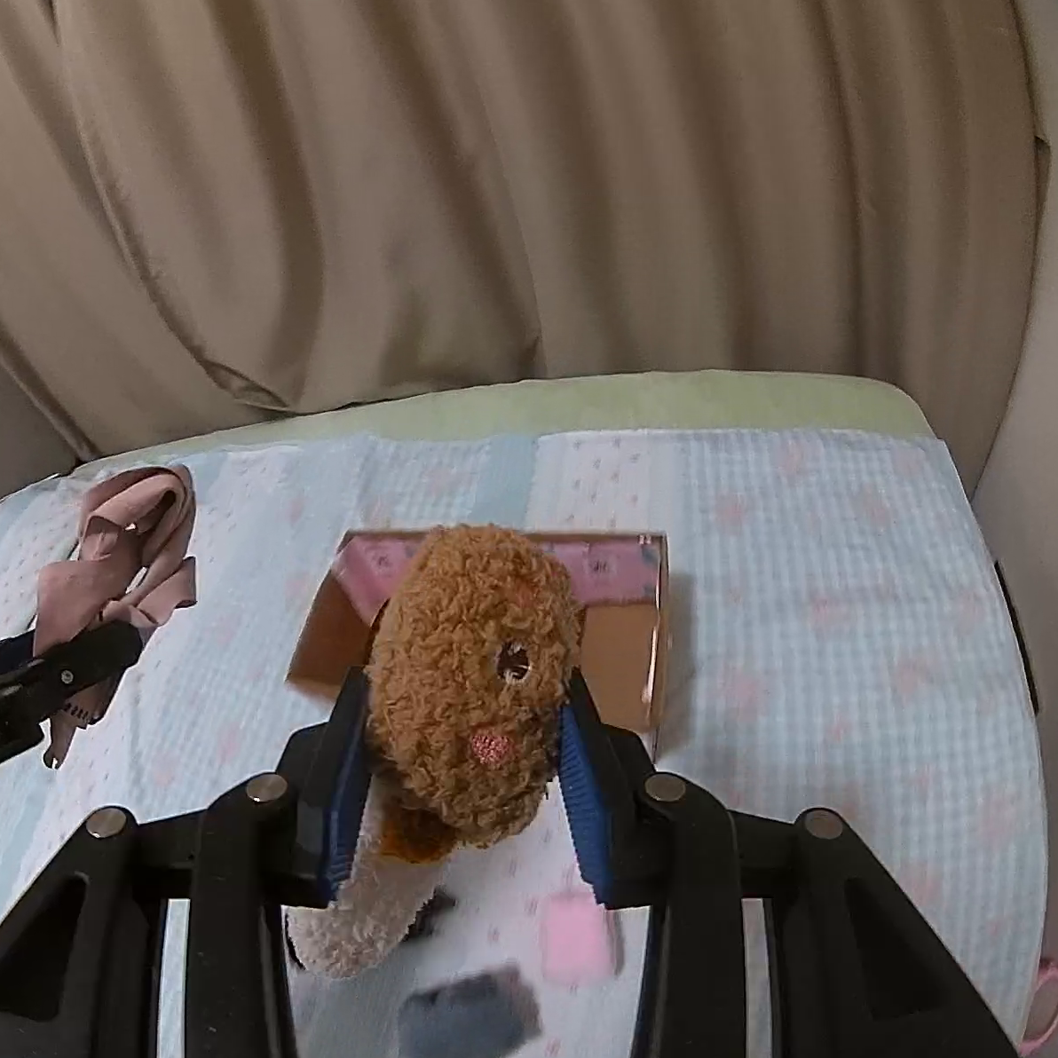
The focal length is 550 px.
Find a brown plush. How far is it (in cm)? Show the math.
Location: (476, 639)
Edges: (369, 677), (557, 713)
Apparent size = √((557 − 369)² + (713 − 677)²) = 191 px
Real size ≈ 3.8 cm
Distance = focal length × real size / apparent size = 550 × 3.8 / 191 = 10.9 cm
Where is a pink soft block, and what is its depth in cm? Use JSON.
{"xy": [580, 932], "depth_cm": 31.2}
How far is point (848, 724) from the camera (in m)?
0.357
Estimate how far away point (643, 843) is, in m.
0.066
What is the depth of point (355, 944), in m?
0.118
